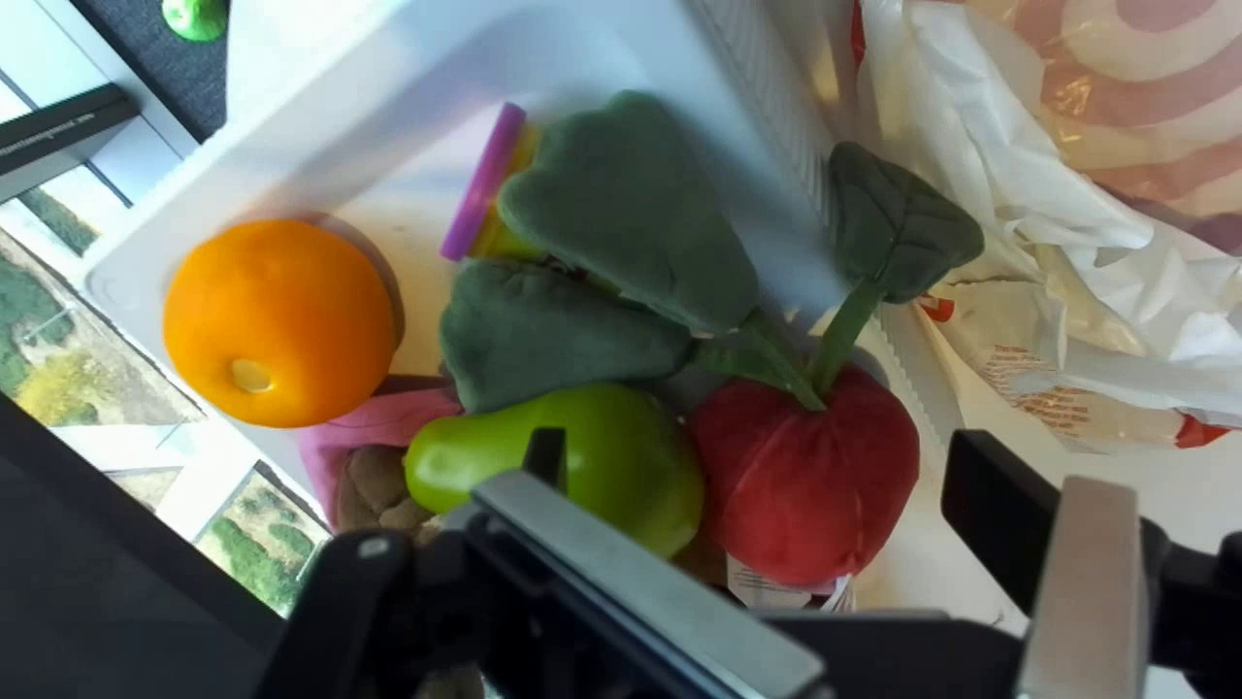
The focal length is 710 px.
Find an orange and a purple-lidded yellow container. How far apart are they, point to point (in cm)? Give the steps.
Orange: at (279, 323), depth ≈ 22.9 cm
Purple-lidded yellow container: at (491, 189), depth ≈ 19.2 cm
Offset across the image ≈ 8.3 cm
Depth offset = 22.9 − 19.2 = 3.7 cm
Total distance = √(offset across the image² + depth offset²) = √(8.3² + 3.7²) = 9.1 cm
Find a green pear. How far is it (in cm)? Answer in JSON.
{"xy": [583, 455], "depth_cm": 20.4}
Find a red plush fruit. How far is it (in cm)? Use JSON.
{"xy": [805, 476], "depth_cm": 20.7}
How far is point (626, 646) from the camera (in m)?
0.084
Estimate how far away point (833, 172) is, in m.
0.253
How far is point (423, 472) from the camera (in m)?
0.226
